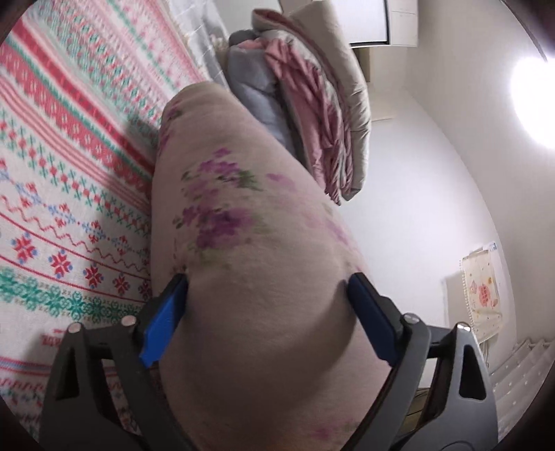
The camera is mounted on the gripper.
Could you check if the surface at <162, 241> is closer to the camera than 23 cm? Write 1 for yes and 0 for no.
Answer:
1
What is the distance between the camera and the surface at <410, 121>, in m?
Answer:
Its depth is about 2.071 m.
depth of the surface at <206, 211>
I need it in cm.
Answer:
Around 12.2 cm.
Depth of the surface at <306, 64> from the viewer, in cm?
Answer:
About 50.3 cm.
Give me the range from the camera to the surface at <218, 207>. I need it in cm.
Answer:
12.0 cm, roughly.
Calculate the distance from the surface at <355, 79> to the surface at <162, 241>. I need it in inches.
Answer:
Somewhere around 29.3 in.
